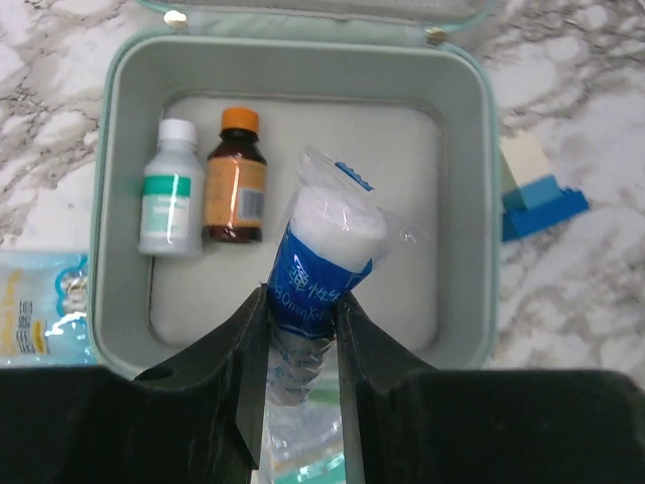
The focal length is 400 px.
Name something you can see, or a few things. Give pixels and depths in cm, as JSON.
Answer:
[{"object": "small blue-and-white toy brick", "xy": [534, 187], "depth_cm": 30.9}, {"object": "orange cap", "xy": [240, 119], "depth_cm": 29.2}, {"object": "blue printed label", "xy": [310, 279], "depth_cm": 12.6}, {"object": "green label", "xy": [169, 202], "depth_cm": 27.6}]

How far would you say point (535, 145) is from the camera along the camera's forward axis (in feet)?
1.021

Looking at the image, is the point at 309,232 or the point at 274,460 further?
the point at 274,460

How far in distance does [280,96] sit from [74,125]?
0.575 feet

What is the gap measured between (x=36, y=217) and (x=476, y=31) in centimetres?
41.0

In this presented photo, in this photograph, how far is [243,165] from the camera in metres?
0.283

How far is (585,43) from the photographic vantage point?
1.161 ft

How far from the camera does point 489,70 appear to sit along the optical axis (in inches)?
13.71

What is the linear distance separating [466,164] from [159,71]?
0.762 feet

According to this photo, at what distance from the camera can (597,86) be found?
35.1 centimetres

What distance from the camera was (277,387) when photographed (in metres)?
0.155

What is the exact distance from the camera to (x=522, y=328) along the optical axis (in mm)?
332

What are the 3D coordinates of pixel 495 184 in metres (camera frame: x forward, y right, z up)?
(0.254, 0.110, 0.041)

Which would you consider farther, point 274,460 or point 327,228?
point 274,460

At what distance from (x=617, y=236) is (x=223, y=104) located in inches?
14.14

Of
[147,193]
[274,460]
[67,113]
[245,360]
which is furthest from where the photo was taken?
[67,113]

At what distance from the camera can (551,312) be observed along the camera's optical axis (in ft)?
1.095

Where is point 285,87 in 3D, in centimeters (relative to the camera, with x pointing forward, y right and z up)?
(31.5, -3.2, 12.8)
